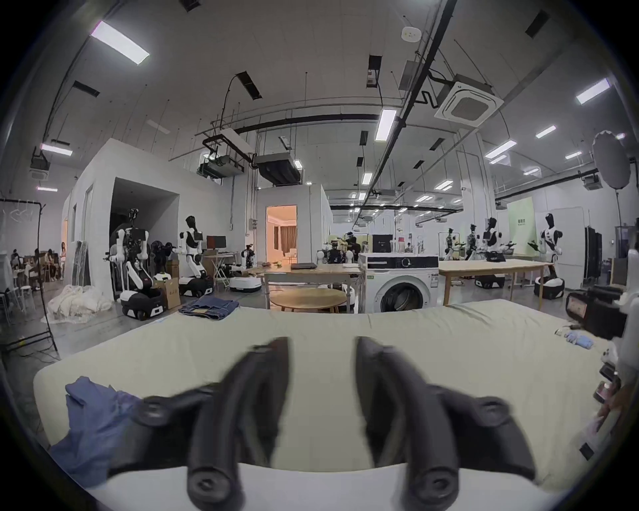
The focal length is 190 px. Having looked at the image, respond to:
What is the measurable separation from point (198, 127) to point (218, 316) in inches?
273.35

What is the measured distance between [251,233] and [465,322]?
6.322 m

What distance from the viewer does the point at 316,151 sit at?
7.490 metres

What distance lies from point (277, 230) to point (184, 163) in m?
4.314

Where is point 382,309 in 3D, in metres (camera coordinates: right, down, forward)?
(0.472, 0.403, 1.349)

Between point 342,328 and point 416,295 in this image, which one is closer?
point 342,328

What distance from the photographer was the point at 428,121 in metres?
4.656

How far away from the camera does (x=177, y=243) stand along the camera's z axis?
12.568 feet

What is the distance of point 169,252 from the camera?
3.275 meters

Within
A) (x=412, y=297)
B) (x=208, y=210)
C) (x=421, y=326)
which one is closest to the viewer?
(x=421, y=326)

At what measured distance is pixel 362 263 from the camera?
58.65 inches

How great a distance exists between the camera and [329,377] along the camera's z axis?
1.423 ft

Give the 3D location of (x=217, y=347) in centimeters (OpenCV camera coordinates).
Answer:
(-34.6, 31.1, 53.7)

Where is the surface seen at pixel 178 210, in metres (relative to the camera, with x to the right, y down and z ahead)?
(-3.558, -1.156, 3.823)

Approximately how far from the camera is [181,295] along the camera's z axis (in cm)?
293.9

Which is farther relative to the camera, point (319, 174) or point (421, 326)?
point (319, 174)

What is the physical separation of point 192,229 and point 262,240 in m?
3.394

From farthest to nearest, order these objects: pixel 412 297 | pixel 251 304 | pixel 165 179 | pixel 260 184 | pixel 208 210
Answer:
pixel 260 184
pixel 208 210
pixel 165 179
pixel 251 304
pixel 412 297

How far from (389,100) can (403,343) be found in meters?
5.349

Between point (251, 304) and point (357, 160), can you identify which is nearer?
point (251, 304)

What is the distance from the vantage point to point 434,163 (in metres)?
6.189

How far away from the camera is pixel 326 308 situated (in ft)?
5.211

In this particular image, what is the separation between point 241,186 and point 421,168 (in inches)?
330.96
